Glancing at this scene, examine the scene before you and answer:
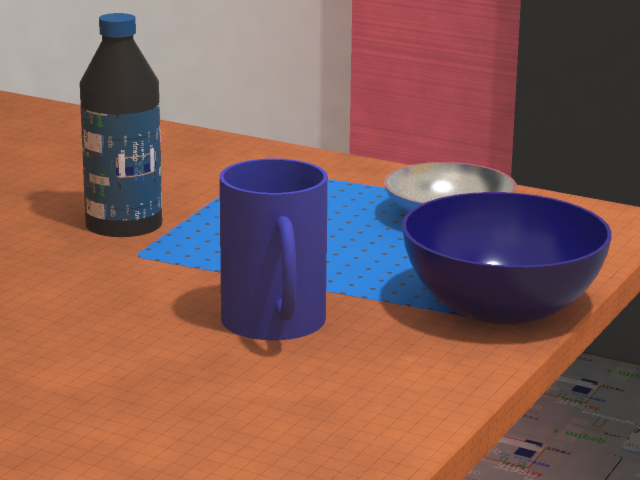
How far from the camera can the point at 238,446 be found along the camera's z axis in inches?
43.58

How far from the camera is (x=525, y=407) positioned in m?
1.214

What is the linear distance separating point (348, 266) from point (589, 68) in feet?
5.140

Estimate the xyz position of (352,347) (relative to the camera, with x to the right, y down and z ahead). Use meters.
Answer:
(0.024, 0.078, 1.249)

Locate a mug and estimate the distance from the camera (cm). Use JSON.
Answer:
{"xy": [273, 248], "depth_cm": 123.2}

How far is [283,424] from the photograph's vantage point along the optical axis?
3.727 feet

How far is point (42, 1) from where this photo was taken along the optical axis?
3576 mm

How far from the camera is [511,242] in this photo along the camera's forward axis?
1.369 m

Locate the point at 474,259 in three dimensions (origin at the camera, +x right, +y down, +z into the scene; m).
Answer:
(0.123, 0.016, 1.363)

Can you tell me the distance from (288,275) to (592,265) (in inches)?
8.96

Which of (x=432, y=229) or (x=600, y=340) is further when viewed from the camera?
(x=600, y=340)

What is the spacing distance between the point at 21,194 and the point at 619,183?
61.89 inches

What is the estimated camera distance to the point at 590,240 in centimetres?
132.5

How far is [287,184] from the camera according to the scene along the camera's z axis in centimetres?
129.3

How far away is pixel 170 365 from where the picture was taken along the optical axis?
1.217 m

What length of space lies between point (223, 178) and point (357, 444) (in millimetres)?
243

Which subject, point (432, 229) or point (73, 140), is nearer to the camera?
point (432, 229)

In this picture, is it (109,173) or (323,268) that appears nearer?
(323,268)
